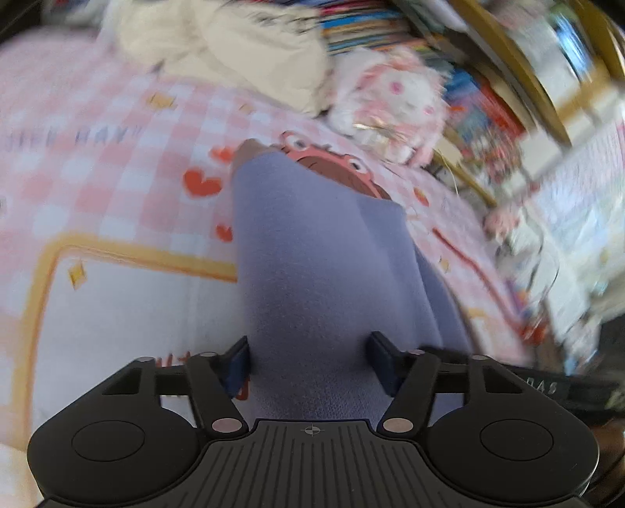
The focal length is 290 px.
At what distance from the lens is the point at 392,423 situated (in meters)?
0.061

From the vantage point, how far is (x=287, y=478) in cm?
4.5

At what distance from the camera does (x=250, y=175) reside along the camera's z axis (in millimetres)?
167

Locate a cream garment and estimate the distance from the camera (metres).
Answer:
(242, 50), 0.313 metres

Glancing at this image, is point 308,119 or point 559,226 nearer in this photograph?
point 308,119

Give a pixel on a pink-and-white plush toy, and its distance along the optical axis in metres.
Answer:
(390, 93), 0.342 metres

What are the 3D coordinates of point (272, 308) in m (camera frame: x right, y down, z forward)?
(-0.018, 0.018, 0.129)

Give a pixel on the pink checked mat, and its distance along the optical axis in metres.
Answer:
(97,176), 0.185 metres

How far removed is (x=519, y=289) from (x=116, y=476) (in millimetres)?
734

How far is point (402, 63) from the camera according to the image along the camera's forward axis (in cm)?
32.3

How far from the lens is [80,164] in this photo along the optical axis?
7.03 inches

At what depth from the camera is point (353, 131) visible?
0.393m

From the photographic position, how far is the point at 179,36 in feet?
0.874

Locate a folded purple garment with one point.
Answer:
(312, 254)

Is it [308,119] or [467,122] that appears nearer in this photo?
[308,119]

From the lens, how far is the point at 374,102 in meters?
0.355

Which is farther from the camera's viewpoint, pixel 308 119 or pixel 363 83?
pixel 308 119

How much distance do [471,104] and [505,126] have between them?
5.13 inches

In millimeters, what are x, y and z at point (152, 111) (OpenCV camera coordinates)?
(-178, -173, 252)

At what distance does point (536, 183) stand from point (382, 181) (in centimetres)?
48.3

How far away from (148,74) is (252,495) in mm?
415
